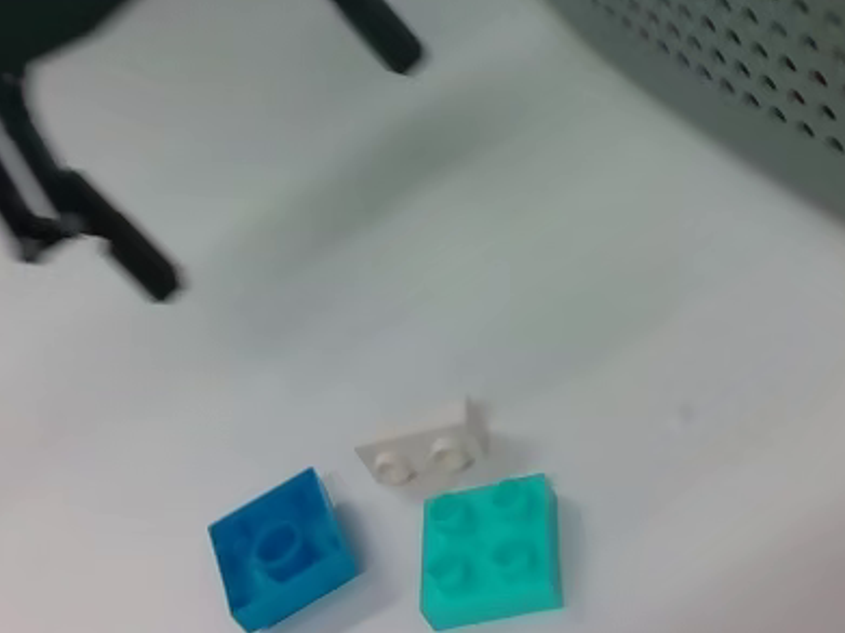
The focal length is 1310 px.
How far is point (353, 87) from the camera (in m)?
0.504
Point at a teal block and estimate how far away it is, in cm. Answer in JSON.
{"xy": [489, 564], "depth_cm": 29.9}
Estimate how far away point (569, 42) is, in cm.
46.4
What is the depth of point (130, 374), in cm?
42.6
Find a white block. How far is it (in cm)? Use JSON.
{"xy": [422, 456], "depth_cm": 34.2}
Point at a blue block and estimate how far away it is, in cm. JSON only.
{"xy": [282, 551], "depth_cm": 32.7}
